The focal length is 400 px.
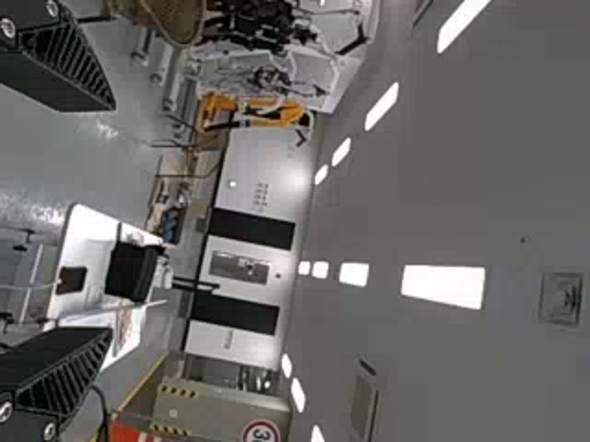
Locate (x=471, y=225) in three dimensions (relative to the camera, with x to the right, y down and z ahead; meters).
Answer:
(1.238, 0.032, 2.942)

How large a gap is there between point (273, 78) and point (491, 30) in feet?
6.280

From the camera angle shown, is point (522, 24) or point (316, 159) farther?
point (316, 159)

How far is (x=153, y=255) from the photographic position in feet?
4.786

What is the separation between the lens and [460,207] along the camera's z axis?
313.9 cm

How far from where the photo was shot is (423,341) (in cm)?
324.7

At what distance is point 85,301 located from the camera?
1.226 meters

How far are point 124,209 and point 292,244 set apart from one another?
5.666 metres

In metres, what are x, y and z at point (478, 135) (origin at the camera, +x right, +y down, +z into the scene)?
(1.362, -0.643, 3.102)

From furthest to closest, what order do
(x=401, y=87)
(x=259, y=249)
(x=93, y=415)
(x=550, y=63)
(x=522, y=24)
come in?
1. (x=259, y=249)
2. (x=401, y=87)
3. (x=93, y=415)
4. (x=522, y=24)
5. (x=550, y=63)

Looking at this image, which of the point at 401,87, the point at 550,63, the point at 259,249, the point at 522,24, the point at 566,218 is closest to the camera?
the point at 566,218

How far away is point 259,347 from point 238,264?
1.881 m

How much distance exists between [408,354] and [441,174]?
156.1 cm

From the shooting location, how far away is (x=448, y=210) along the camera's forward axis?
329.1 cm

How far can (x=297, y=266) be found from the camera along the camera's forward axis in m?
8.892

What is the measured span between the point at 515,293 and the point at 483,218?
630 millimetres

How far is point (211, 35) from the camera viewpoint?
3.041 meters

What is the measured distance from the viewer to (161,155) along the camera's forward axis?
14.076 feet

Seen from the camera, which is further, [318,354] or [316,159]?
[316,159]

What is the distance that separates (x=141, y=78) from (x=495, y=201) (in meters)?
2.918

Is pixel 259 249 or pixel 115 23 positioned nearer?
pixel 115 23

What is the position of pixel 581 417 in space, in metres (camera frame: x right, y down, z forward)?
(1.205, 0.832, 1.795)

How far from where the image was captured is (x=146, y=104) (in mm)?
3559
